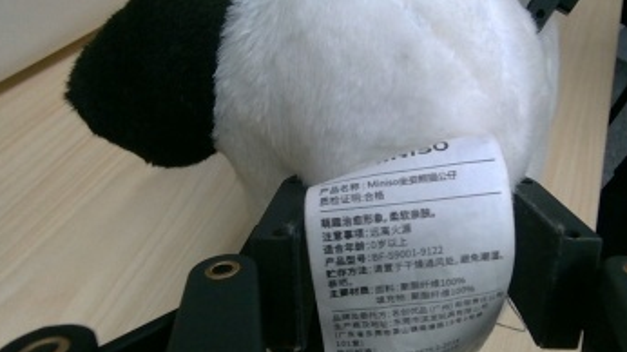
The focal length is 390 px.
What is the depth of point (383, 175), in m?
0.077
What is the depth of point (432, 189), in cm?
7.5
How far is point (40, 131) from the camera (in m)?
0.212
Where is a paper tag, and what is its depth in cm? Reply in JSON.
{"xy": [410, 220], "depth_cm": 7.4}
